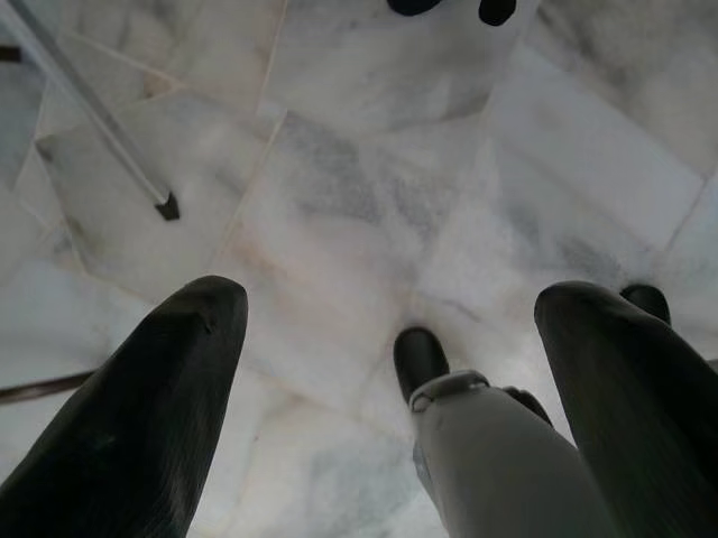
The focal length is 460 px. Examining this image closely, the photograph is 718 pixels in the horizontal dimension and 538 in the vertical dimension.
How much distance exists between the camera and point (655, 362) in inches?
2.60

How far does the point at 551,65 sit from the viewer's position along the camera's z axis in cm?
61.0

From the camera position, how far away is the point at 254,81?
24.94 inches

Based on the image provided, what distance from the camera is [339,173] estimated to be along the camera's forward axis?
629 mm

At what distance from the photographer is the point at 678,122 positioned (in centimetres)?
60.2

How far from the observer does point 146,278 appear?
64.4cm

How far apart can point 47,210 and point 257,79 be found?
35.9 cm

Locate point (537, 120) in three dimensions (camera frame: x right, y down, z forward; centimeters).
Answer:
(23.8, -20.0, 61.2)

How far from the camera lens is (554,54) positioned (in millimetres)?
609

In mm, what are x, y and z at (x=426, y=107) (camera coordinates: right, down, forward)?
(88, -220, 621)

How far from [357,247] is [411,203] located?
3.77 inches

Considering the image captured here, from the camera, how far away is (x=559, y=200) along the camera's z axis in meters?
0.613

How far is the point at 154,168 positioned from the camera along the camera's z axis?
2.098 feet

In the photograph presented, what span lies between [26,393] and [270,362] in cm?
30.7

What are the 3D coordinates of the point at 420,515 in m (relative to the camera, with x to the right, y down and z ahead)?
(0.081, 0.352, 0.635)

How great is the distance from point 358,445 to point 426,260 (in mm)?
278

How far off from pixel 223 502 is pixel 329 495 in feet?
0.503

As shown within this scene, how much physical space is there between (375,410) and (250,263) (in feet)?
0.889
